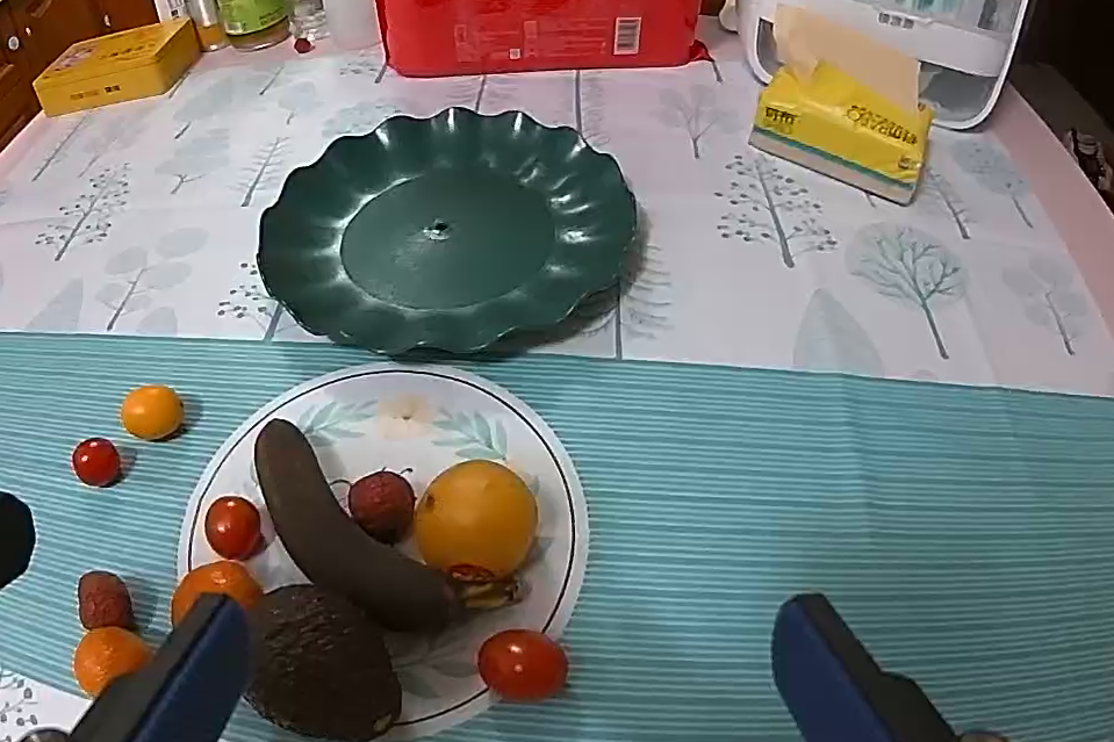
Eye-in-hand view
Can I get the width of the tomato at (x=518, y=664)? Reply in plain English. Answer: I'd estimate 0.036m.
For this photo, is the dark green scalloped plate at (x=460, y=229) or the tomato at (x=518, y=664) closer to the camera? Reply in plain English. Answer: That's the tomato.
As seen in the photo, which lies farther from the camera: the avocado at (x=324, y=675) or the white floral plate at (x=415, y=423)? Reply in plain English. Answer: That's the white floral plate.
